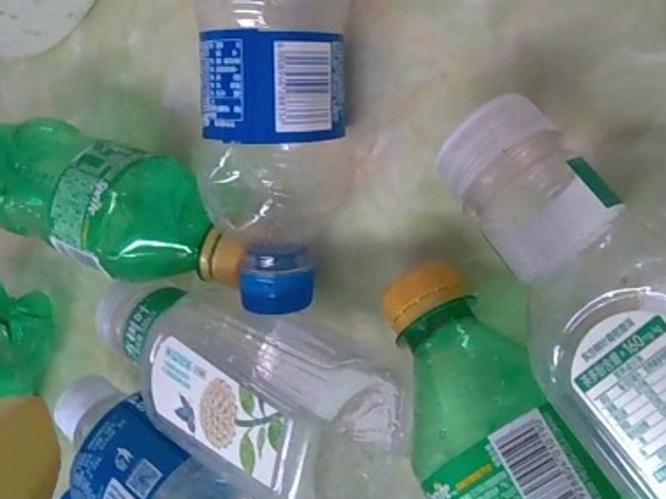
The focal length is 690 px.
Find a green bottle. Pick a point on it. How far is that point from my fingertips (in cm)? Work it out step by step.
Where the fingertips would meet: pixel (395, 423), depth: about 9.3 cm
Green bottle: pixel (115, 206), depth: about 30.0 cm
Ahead = object depth - fingertip depth = 30.0 - 9.3 = 20.7 cm
Right of the fingertips: about -12.0 cm
Down from the fingertips: about -1.4 cm
Total distance = sqrt(ahead^2 + right^2 + down^2) = sqrt(20.7^2 + (-12.0)^2 + (-1.4)^2) = 24.0 cm
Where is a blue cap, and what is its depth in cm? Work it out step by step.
Pixel: (269, 294)
Edges: (241, 292), (313, 290)
Apparent size = sqrt((313 - 241)^2 + (292 - 290)^2) = 72 px
Actual size: about 2.9 cm
Depth = focal length * actual size / apparent size = 690 * 2.9 / 72 = 27.8 cm
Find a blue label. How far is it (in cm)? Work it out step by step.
Pixel: (275, 85)
Edges: (202, 86), (343, 86)
Apparent size = 343 - 202 = 141 px
Actual size: about 5.3 cm
Depth = focal length * actual size / apparent size = 690 * 5.3 / 141 = 25.9 cm
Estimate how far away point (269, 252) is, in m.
0.272
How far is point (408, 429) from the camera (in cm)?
26.8
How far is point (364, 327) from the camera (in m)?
0.288
